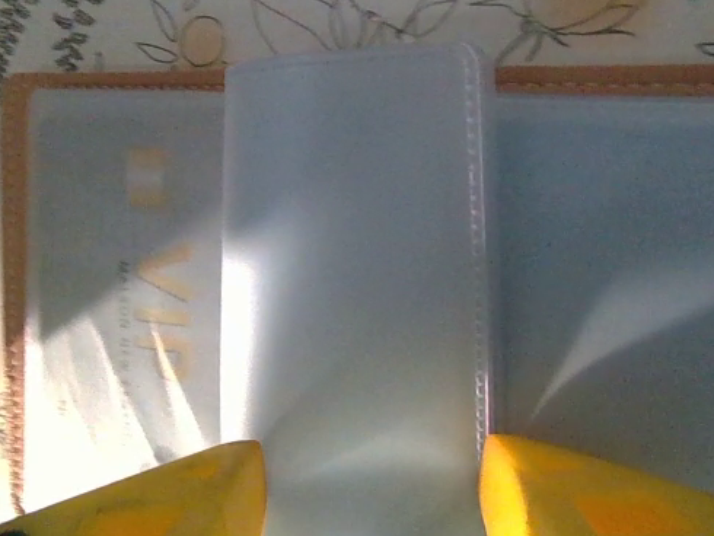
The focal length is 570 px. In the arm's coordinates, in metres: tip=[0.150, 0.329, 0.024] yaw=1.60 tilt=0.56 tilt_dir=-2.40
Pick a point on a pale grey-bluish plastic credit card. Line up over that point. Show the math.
Pale grey-bluish plastic credit card: pixel (117, 268)
Spot straight below the gripper: (375, 469)
Gap right in the picture: about -0.055 m
Gap up in the picture: about 0.033 m
Picture right, in the arm's axes = (cos(yaw), sin(yaw)) = (cos(1.60), sin(1.60)) = (-0.029, 1.000)
Picture up, in the arm's axes = (-sin(yaw), cos(yaw)) = (-1.000, -0.029)
Move = gap right * picture right + gap up * picture up = -0.055 * (-0.029, 1.000) + 0.033 * (-1.000, -0.029) = (-0.031, -0.056) m
New position = tip + move = (0.150, 0.329) + (-0.031, -0.056) = (0.119, 0.273) m
Distance to move = sqrt((-0.031)^2 + (-0.056)^2) = 0.064 m
Lined up before the move (within 0.02 m)? 0.064 >= 0.02, so no
